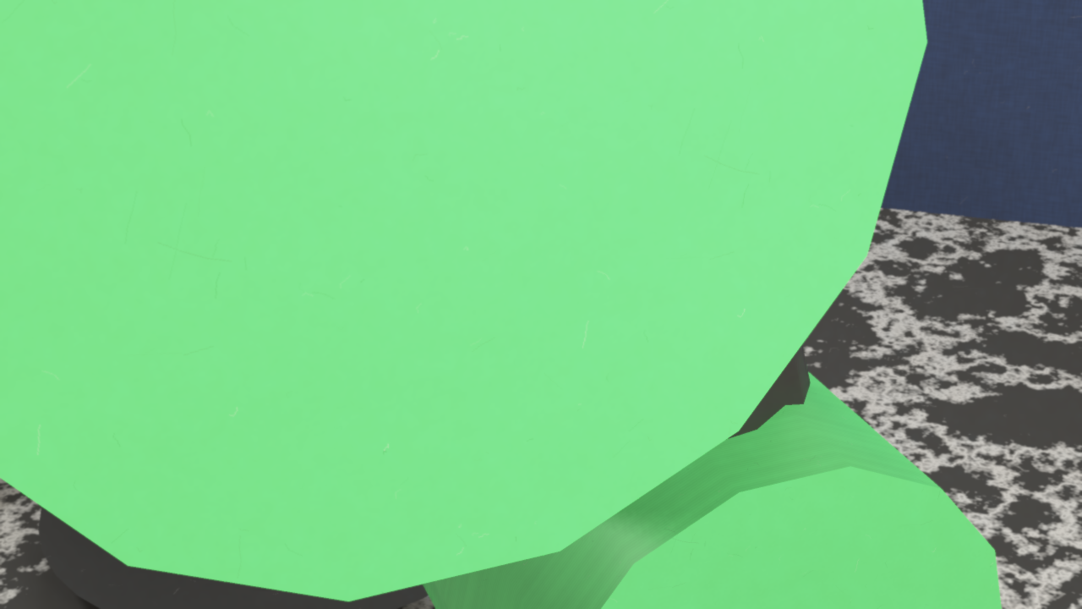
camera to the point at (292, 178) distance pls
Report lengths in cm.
14.1
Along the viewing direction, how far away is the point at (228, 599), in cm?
60.5
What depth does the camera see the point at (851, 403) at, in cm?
74.2
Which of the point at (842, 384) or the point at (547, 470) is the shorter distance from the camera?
point at (547, 470)
